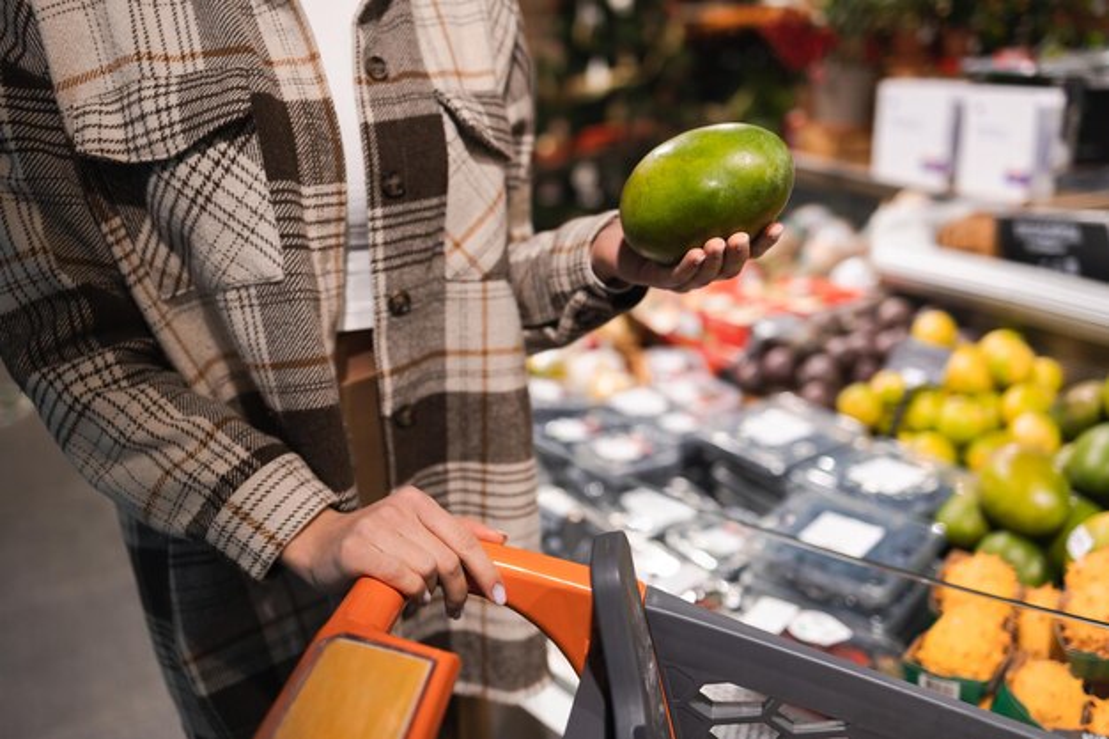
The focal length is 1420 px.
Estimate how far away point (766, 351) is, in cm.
220.2
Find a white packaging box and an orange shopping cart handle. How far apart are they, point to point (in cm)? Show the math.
White packaging box: pixel (1010, 142), depth ≈ 225.9 cm
Orange shopping cart handle: pixel (523, 592), depth ≈ 101.5 cm
Difference in the image plane ≈ 90.9 cm
Depth difference = 225.9 − 101.5 = 124.4 cm
Distance = √(difference in the image plane² + depth difference²) = √(90.9² + 124.4²) = 154.1 cm
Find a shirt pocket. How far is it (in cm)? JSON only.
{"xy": [183, 179], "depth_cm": 116.8}
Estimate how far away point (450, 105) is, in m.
1.26
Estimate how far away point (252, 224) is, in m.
1.18
